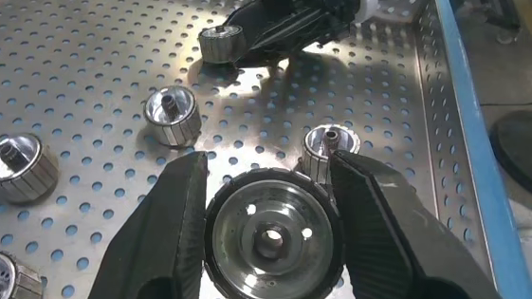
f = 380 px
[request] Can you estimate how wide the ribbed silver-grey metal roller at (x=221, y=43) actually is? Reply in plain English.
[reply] About 0.035 metres, judging by the image.
